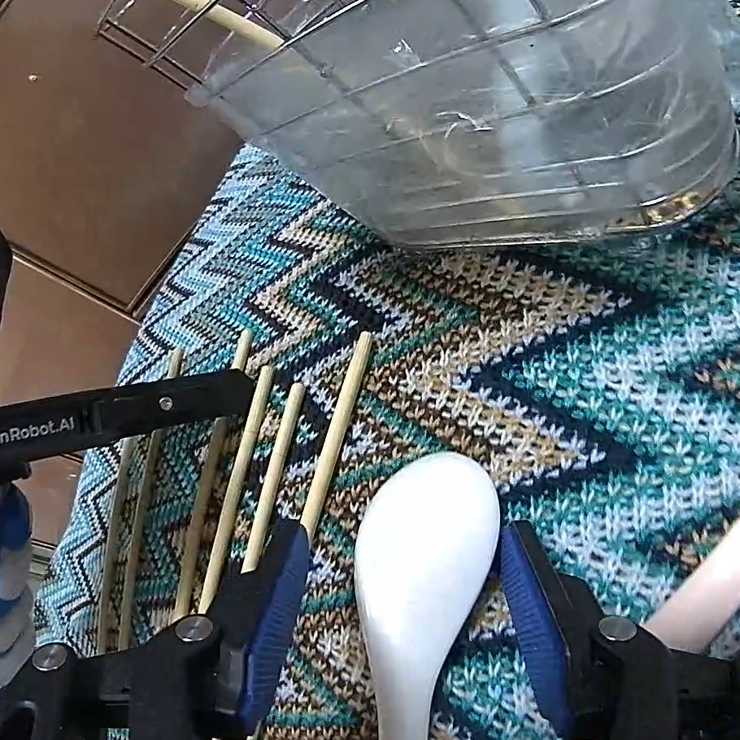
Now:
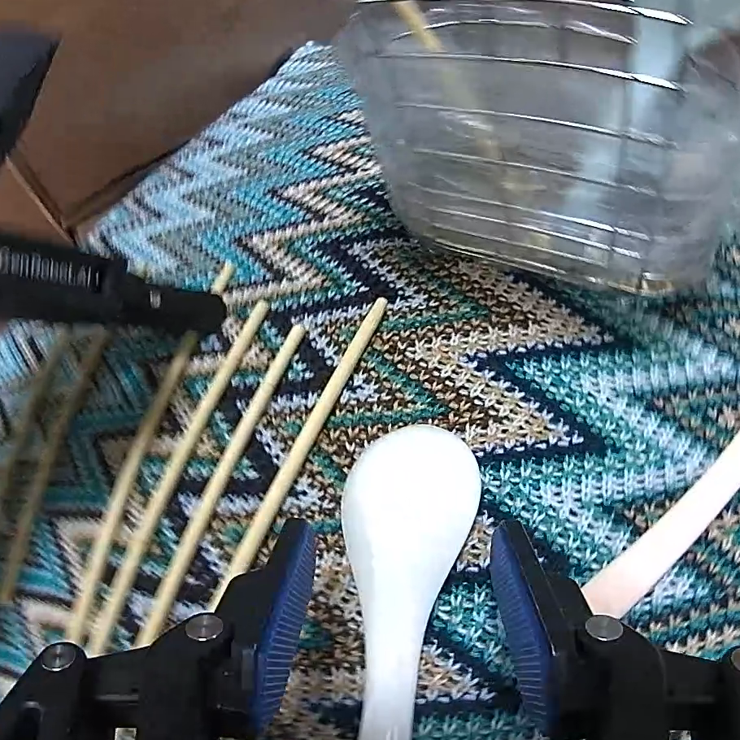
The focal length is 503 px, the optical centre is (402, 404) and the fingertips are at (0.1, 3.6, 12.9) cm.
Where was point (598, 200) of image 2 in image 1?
[537, 134]
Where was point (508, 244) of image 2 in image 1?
[475, 224]
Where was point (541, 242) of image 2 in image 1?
[506, 210]
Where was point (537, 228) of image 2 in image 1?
[493, 196]
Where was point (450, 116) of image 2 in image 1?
[318, 117]
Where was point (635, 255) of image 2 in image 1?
[614, 184]
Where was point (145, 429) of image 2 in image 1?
[195, 517]
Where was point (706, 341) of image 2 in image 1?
out of view
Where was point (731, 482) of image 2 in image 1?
out of view
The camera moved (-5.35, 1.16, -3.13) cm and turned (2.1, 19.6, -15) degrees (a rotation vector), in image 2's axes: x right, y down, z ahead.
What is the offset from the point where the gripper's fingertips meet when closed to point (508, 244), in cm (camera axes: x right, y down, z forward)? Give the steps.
Match in image 1: (475, 224)
Lens distortion: small
With the camera's turn undone = (475, 224) rotated by (-2.1, -19.6, 15) degrees = (345, 248)
Disparity in x = 345 - 508 = -163 px
Pixels from centre = 345 - 402 = -57 px
Depth = (focal length * move right - pixels from centre * move ahead) / disparity = (503 * (-5.35) - (-57) * (-3.13)) / (-163) = (-2691.05 - 178.41) / (-163) = -2869.46 / (-163) = 17.6 cm
Right of the camera ~ 3.9 cm
Down from the camera ~ -5.9 cm
Offset = (right, down, depth) - fingertips = (3.9, -5.9, 17.6) - (0.1, 3.6, 12.9) = (3.8, -9.5, 4.7) cm
Between the fingers? no
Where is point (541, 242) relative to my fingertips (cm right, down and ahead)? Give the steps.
Match in image 1: (506, 210)
Lens distortion: significant, but it mostly cancels in the depth
With the camera's turn undone = (506, 210) rotated by (-2.1, -19.6, 15) degrees = (376, 246)
Disparity in x = 376 - 541 = -165 px
Pixels from centre = 376 - 402 = -26 px
Depth = (focal length * move right - pixels from centre * move ahead) / disparity = (503 * (-5.35) - (-26) * (-3.13)) / (-165) = (-2691.05 - 81.38) / (-165) = -2772.43 / (-165) = 16.8 cm
Right of the camera ~ 5.0 cm
Down from the camera ~ -5.8 cm
Offset = (right, down, depth) - fingertips = (5.0, -5.8, 16.8) - (0.1, 3.6, 12.9) = (4.9, -9.4, 3.9) cm
Between the fingers? no
